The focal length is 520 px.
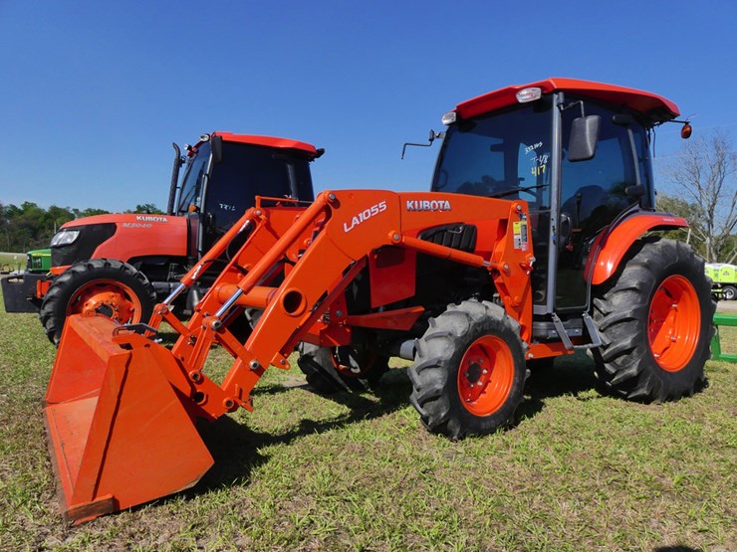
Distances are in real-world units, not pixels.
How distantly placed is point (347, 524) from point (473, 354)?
1.64 m

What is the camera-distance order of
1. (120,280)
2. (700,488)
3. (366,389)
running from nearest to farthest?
(700,488) → (366,389) → (120,280)

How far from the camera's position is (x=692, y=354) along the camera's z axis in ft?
15.5

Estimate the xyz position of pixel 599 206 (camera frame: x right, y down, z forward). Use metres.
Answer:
(1.99, -0.60, 4.50)

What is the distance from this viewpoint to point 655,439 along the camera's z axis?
356 cm

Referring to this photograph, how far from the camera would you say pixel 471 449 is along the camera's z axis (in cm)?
333

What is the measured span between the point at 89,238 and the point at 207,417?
5.26 meters

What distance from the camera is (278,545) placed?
229 centimetres

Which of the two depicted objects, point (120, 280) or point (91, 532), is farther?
point (120, 280)

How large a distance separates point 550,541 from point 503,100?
3413 millimetres

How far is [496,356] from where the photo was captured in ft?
12.3

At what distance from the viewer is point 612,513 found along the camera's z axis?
8.54ft

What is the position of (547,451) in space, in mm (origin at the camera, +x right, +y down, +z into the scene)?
(1142, 1120, 3334)

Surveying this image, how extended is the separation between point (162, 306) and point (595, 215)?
3.63 meters

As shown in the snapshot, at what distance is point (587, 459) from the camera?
10.6 ft

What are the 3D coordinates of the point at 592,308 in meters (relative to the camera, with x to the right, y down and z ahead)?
(1.95, 0.29, 4.56)

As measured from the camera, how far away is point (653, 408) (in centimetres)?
430

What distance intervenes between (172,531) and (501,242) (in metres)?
2.95

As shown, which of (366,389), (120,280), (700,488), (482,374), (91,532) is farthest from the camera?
(120,280)

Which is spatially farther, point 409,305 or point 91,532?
point 409,305

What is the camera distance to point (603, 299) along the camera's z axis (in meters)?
4.44

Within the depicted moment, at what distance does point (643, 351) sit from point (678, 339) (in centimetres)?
87

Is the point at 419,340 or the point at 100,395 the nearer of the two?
the point at 100,395
